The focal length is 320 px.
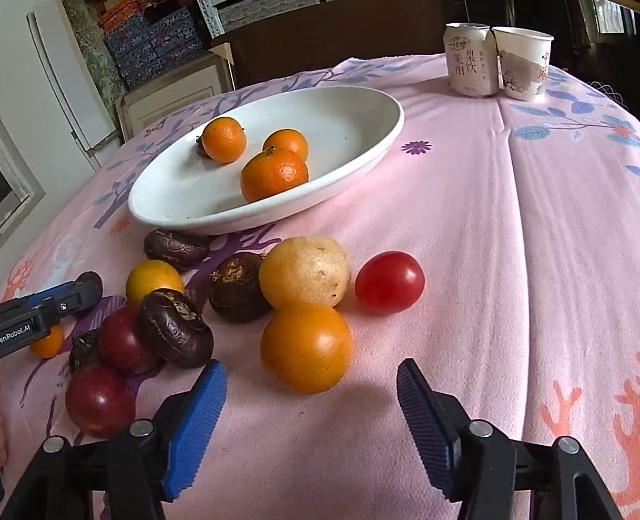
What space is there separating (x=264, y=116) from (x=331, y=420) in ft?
1.125

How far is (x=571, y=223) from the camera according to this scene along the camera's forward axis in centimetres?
15.1

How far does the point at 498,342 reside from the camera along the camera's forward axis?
0.399 feet

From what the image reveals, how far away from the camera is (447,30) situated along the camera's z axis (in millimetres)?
290

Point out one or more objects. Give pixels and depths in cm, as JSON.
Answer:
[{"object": "can", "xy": [468, 59], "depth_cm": 28.7}, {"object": "red tomato", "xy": [389, 282], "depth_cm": 13.8}, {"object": "large orange", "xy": [306, 347], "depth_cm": 11.6}, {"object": "paper cup", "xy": [523, 60], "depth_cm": 25.0}, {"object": "pale yellow fruit", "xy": [306, 273], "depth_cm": 13.8}]

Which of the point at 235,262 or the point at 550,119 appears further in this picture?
the point at 550,119

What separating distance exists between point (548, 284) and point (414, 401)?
99 mm

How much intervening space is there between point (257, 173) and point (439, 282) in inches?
4.97

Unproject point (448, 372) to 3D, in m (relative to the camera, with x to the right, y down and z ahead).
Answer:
(0.053, 0.046, 0.120)

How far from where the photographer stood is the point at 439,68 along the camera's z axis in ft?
1.352

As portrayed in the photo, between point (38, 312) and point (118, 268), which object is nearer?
point (38, 312)

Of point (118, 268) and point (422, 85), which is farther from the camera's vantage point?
point (422, 85)

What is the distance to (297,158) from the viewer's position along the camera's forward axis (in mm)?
204

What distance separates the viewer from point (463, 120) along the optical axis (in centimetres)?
27.5

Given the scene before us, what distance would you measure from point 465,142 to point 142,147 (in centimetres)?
54.1

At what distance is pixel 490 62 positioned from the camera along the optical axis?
283 mm

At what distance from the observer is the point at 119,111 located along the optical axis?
120.3 cm

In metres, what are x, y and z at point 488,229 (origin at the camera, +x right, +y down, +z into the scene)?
(0.097, -0.019, 0.170)
